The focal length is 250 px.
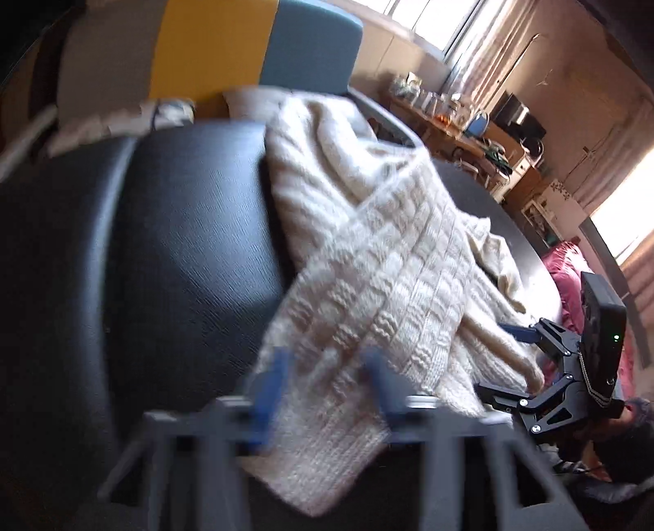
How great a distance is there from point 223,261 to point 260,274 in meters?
0.031

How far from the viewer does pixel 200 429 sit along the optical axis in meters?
0.057

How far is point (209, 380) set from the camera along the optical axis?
0.133 m

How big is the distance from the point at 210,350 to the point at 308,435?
0.272ft

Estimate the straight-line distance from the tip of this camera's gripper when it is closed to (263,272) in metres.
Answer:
0.086

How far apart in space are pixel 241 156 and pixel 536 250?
9.048 feet

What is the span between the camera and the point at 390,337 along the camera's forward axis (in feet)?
0.395

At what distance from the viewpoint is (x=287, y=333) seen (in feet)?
0.398

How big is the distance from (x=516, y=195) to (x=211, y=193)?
2.905m

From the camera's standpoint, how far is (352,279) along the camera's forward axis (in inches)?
5.10

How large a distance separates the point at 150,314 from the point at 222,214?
109 millimetres

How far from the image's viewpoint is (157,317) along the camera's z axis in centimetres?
14.0

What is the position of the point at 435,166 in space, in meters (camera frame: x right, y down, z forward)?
(0.266, -0.293, 0.521)

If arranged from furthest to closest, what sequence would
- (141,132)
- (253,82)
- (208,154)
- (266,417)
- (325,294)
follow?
(253,82)
(141,132)
(208,154)
(325,294)
(266,417)

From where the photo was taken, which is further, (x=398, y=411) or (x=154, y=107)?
(x=154, y=107)

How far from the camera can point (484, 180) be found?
1.580m

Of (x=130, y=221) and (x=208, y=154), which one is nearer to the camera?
(x=130, y=221)

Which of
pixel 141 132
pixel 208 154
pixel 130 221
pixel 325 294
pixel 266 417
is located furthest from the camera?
pixel 141 132

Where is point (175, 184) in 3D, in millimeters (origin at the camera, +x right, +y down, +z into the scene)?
(-154, -104, 208)

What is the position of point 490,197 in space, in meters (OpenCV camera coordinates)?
(0.484, -0.261, 0.590)

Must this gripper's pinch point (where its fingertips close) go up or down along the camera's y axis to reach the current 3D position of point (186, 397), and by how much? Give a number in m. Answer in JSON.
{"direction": "down", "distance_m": 0.032}

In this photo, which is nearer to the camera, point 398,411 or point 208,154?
point 398,411

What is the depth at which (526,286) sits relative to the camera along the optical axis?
14.43 inches

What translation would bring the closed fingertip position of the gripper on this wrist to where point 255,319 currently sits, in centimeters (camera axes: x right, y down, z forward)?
(-4.8, -1.2, 3.5)

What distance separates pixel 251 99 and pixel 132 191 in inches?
23.64

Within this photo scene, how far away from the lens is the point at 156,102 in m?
0.439

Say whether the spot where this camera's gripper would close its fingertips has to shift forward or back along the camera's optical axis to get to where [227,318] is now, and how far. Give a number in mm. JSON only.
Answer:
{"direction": "forward", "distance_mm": 28}
